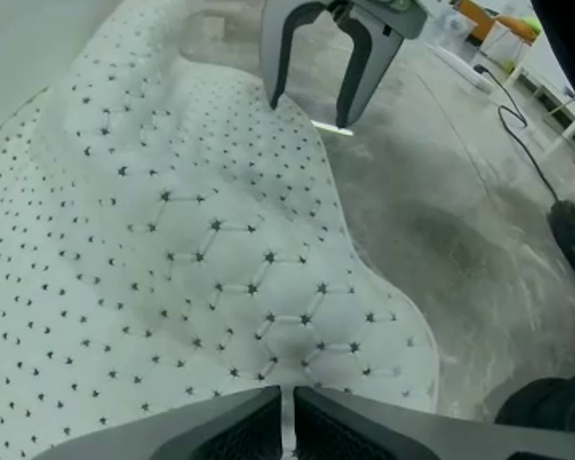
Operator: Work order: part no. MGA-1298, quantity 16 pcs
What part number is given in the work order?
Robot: MGA-1298
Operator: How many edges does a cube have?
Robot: 12 edges
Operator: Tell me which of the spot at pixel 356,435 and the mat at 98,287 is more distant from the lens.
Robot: mat at 98,287
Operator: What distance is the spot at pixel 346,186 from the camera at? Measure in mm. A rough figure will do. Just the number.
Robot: 198
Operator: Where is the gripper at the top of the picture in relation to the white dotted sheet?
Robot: It is above the edge of the sheet, with its jaws pointing down.
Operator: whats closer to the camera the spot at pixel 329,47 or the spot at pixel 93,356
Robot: spot at pixel 93,356
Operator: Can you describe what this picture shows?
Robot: A rumpled white sheet with a dark dotted and hexagon-like pattern lies in view, with robot gripper jaws at the top and bottom and a grey floor beyond.
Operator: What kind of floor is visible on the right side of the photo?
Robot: A smooth grey floor, like concrete
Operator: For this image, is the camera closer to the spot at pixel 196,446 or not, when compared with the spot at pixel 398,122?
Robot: yep
